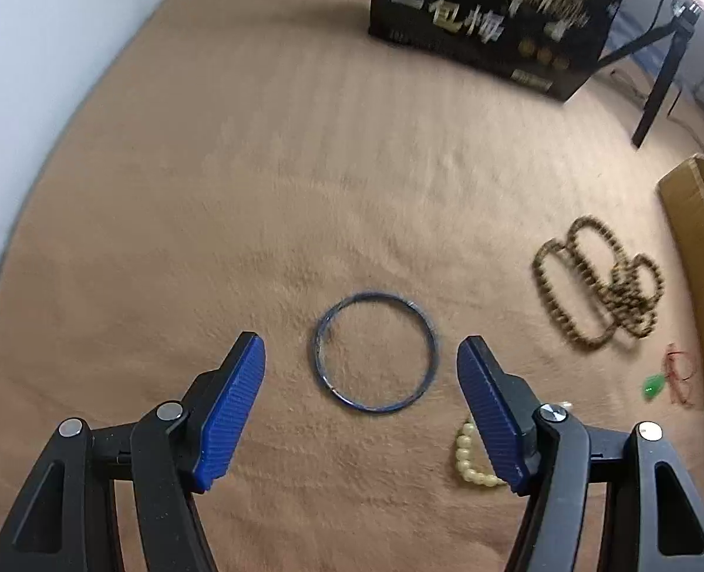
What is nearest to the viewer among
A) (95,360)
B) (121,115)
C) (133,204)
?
(95,360)

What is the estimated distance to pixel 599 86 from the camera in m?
0.344

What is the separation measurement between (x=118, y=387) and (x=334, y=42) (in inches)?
13.21

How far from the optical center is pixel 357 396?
0.634 ft

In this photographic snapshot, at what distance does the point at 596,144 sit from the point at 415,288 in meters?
0.270

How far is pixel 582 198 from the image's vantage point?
26.2cm

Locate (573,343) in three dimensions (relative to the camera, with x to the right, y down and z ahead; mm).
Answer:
(153, 44, 217)

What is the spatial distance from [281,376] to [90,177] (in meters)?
0.202

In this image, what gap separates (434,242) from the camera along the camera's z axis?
0.228 meters

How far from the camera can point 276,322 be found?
0.200 metres

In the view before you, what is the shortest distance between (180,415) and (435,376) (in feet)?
0.511

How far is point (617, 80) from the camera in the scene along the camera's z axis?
36.3 cm

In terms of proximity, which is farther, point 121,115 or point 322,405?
point 121,115

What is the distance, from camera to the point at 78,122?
0.222 meters

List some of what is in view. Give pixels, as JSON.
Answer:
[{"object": "cream bead bracelet", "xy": [464, 453]}, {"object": "thin blue bangle", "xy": [376, 352]}]

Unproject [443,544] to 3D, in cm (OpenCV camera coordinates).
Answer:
(5.2, 15.6, 17.0)

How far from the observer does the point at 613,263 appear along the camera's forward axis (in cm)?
24.4

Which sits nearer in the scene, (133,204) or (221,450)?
(221,450)
